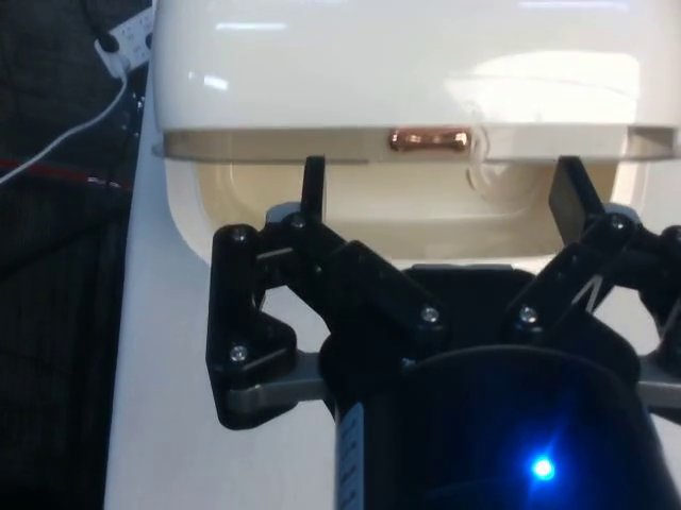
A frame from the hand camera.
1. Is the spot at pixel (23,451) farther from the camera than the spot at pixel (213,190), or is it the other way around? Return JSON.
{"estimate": "spot at pixel (23,451)"}
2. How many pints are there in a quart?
Two pints
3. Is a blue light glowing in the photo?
Yes, it is.
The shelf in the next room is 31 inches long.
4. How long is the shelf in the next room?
31 inches
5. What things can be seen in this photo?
A black gripper, a glossy cream container with a copper handle, a white table, a power strip and cables
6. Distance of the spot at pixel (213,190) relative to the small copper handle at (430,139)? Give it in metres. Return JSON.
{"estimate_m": 0.251}
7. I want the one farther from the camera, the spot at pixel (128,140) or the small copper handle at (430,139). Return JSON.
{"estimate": "spot at pixel (128,140)"}
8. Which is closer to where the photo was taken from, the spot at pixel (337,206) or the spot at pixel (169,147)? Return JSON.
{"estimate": "spot at pixel (169,147)"}
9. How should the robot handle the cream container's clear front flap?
Grip it gently by its handle and move it slowly so that it doesn't crack or get scratched.
